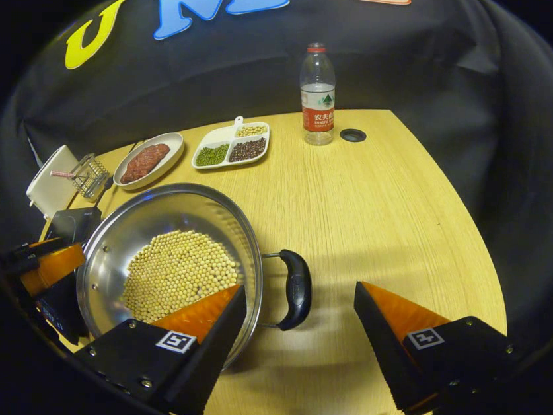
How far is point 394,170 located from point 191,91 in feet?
1.70

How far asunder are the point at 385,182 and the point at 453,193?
0.12m

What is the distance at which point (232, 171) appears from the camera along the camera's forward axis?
37.0 cm

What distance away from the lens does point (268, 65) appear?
1.257 feet

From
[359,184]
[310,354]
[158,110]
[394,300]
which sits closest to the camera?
[394,300]

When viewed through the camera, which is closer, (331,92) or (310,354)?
(310,354)

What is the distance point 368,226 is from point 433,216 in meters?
0.10

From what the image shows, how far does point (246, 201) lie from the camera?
12.27 inches

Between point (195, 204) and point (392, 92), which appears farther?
point (392, 92)

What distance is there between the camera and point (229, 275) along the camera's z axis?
0.23 m

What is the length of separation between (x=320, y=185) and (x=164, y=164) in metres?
0.32

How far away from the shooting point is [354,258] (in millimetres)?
218

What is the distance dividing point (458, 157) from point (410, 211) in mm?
381

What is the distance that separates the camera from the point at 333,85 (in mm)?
298

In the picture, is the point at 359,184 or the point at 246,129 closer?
the point at 359,184

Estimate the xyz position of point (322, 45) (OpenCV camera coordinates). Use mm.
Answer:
(69, -312, 252)

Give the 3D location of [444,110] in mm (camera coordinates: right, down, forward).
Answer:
(419, -279, 354)

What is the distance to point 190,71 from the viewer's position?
1.282 ft

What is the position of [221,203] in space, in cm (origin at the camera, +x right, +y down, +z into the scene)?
(-6.1, -0.5, 22.6)

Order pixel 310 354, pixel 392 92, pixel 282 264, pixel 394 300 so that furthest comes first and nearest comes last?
pixel 392 92
pixel 282 264
pixel 310 354
pixel 394 300

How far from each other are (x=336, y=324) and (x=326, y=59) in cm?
42.4

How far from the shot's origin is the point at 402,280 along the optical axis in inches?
7.35

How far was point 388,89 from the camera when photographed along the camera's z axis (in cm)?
39.7
